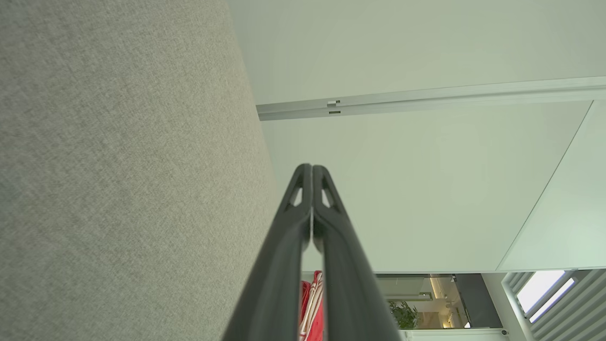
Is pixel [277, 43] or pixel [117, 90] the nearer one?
Pixel [117, 90], it seems.
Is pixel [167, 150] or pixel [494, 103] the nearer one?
Pixel [167, 150], it seems.
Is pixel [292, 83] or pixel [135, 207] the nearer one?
Pixel [135, 207], it seems.
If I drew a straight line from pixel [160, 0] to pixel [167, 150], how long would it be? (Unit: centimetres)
Around 11.0 cm, point to point.
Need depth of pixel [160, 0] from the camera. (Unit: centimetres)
The camera is 18.4 cm from pixel [160, 0].
